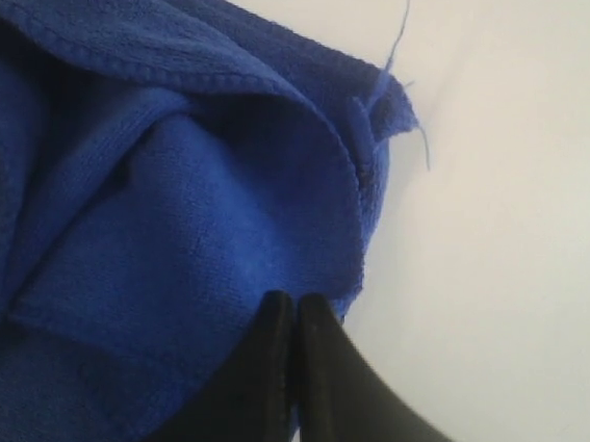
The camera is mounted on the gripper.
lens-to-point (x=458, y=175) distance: 17.8 cm
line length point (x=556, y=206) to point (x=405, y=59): 7.3 cm
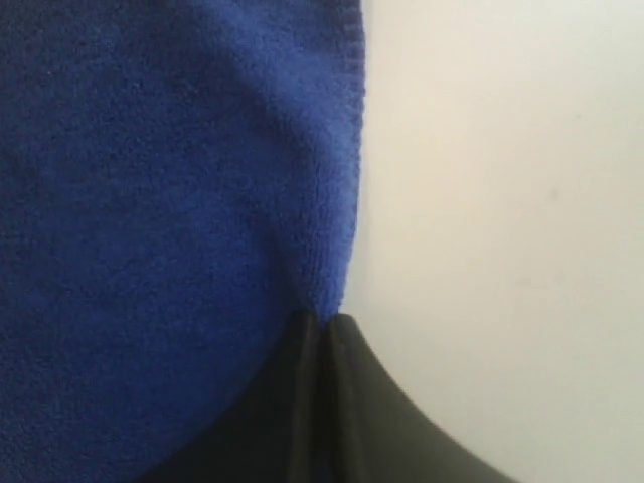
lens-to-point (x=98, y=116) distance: 14.0 cm
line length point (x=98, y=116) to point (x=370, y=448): 11.7 cm
